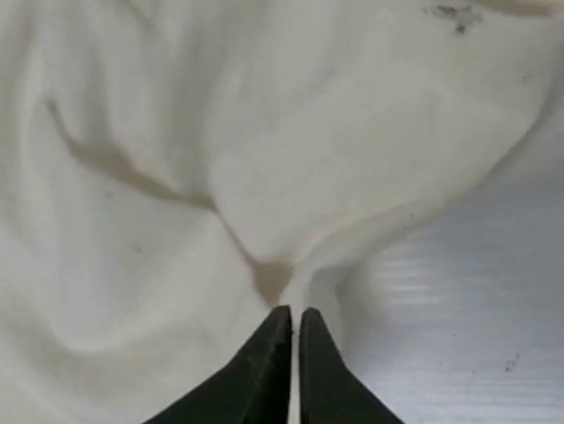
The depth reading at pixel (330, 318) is 20 centimetres.
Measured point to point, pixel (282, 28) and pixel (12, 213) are 12 centimetres apart.
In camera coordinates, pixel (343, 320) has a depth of 20 centimetres.
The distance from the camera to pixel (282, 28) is 18 centimetres.
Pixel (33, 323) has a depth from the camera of 25 centimetres.
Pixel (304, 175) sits 18 centimetres from the camera.
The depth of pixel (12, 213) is 24 centimetres.
